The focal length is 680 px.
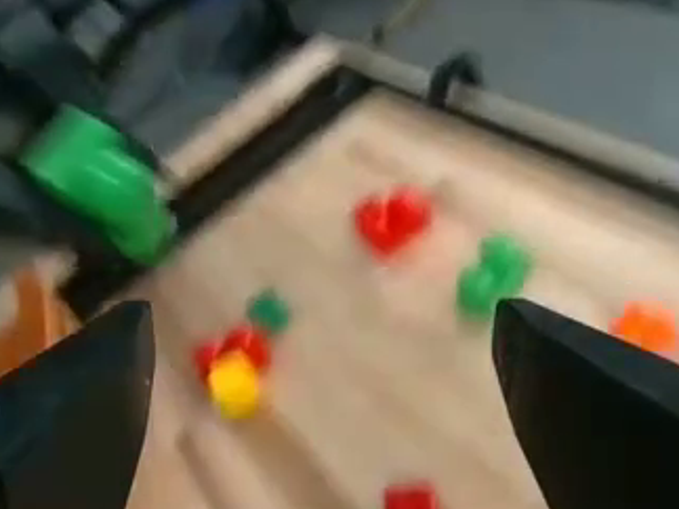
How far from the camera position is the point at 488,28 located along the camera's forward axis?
8.222 feet

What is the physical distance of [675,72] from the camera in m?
1.989

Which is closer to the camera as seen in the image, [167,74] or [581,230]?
[581,230]

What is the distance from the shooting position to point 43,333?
2.089ft

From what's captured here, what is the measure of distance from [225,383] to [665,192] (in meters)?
0.375

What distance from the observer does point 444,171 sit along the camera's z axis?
675 mm

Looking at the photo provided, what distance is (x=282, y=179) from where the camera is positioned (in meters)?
0.770

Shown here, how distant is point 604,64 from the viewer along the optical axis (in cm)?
213.5

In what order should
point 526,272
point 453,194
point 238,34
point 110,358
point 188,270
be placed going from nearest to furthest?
point 110,358 → point 526,272 → point 453,194 → point 188,270 → point 238,34

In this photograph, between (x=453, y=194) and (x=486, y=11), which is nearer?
(x=453, y=194)

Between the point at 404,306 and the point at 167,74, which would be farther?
the point at 167,74

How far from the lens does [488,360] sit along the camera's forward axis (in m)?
0.519

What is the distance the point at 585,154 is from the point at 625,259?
0.114 metres

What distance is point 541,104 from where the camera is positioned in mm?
2116

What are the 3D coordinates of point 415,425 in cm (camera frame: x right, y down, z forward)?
(5.3, 12.2, 50.6)

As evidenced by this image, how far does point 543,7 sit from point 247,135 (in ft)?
6.472

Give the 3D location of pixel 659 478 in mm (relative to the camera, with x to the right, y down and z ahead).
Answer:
(32, 23, 74)

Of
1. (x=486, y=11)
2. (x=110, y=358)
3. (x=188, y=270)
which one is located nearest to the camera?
(x=110, y=358)

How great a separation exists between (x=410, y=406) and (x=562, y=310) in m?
0.133

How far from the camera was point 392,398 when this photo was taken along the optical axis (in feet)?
1.734

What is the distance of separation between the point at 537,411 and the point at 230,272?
0.616 meters

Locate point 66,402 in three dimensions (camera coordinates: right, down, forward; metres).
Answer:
(-0.029, 0.016, 0.070)

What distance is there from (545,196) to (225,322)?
310 mm
